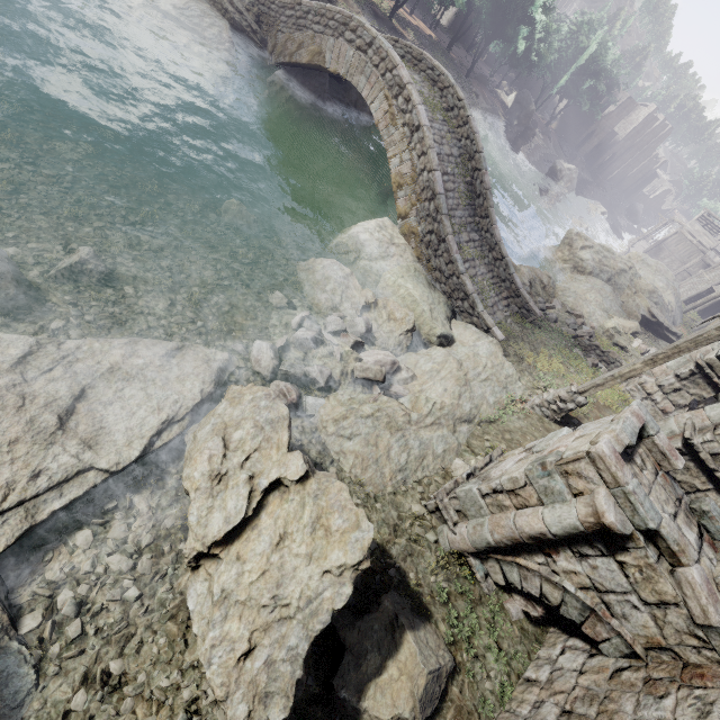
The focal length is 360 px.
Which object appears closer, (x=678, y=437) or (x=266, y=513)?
(x=266, y=513)

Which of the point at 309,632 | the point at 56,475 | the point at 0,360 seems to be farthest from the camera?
the point at 0,360

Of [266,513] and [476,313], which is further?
[476,313]

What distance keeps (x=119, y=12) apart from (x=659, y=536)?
21287mm

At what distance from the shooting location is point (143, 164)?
10703mm

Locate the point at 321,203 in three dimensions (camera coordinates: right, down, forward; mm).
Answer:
(-1551, -6273, 14391)

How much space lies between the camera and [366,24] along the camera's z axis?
12.3 meters

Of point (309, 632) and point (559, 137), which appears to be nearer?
point (309, 632)

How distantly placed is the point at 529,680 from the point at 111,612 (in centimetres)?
592

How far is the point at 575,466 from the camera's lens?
4.88m

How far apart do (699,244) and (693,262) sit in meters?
3.22

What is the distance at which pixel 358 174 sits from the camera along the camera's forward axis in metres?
17.4

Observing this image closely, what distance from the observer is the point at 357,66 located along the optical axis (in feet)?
42.6

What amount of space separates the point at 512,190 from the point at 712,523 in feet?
117

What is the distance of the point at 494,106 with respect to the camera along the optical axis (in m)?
42.6

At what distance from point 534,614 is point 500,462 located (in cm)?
247

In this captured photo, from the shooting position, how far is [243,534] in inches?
170

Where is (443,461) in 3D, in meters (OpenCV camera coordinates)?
(1.95, 2.37, 8.37)

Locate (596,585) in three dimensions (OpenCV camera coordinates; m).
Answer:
(3.28, 3.12, 4.98)

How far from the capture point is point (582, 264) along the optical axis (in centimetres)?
2381

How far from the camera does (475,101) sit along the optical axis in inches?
1501

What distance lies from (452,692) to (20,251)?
10980mm

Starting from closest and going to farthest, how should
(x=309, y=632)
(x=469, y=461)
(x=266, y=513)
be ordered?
(x=309, y=632)
(x=266, y=513)
(x=469, y=461)
